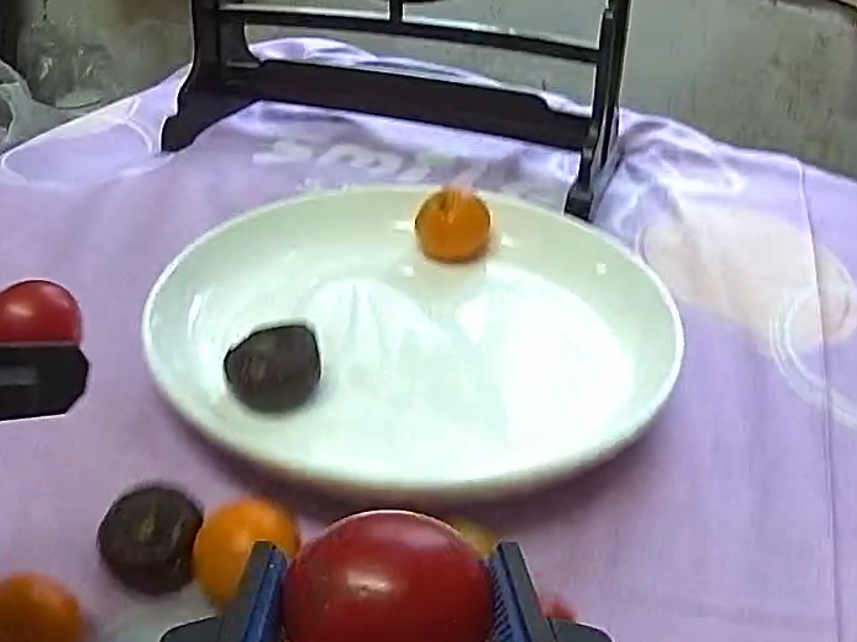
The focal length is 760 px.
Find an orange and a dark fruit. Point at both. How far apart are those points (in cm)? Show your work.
Orange: pixel (231, 532), depth ≈ 24.6 cm
Dark fruit: pixel (149, 532), depth ≈ 26.0 cm
Offset across the image ≈ 3.4 cm
Depth offset = 26.0 - 24.6 = 1.4 cm
Total distance = √(offset across the image² + depth offset²) = √(3.4² + 1.4²) = 3.7 cm
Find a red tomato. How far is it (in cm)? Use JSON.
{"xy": [387, 603], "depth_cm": 10.4}
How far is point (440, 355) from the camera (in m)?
0.368
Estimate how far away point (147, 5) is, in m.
1.329
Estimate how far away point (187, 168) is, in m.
0.544
